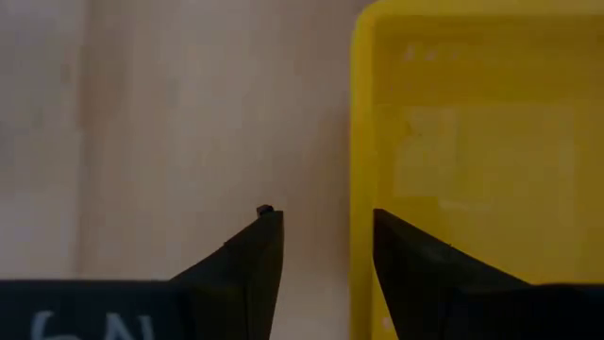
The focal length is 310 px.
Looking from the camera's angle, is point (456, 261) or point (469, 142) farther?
point (469, 142)

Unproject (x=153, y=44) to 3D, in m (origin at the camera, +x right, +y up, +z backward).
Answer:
(-0.072, 0.061, -0.145)

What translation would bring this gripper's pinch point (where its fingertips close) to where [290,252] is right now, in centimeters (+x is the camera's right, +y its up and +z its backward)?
(-1.7, -1.9, -3.7)

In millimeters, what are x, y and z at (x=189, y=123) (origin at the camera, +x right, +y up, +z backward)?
(-55, 24, -146)

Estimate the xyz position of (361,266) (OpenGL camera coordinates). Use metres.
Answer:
(0.018, -0.029, -0.094)

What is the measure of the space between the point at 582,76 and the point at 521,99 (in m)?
0.029

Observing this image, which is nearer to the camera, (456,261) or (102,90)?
(456,261)

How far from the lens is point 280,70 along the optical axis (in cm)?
14.6

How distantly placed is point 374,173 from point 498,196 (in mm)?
61

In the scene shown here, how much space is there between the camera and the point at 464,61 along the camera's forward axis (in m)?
0.134

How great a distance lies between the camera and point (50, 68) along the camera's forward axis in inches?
5.70

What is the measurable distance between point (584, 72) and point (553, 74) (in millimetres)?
15

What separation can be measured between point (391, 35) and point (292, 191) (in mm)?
78

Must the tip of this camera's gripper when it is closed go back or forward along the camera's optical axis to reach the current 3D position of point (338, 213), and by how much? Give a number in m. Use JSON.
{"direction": "forward", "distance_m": 0.037}

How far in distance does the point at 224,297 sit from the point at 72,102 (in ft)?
0.485

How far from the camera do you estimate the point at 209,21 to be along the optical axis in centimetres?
14.6

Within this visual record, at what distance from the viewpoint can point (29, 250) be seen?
144mm

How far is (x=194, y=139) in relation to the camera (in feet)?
0.478

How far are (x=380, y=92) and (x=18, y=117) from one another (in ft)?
0.564

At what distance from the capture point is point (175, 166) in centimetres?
14.5

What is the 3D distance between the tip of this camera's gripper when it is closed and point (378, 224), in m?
0.019

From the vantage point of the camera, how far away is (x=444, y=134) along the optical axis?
14.3 centimetres

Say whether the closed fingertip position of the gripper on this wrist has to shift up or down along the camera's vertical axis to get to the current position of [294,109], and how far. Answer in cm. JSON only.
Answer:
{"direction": "up", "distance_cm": 4.9}

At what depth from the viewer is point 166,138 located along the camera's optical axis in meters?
0.145

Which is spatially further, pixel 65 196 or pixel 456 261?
pixel 65 196
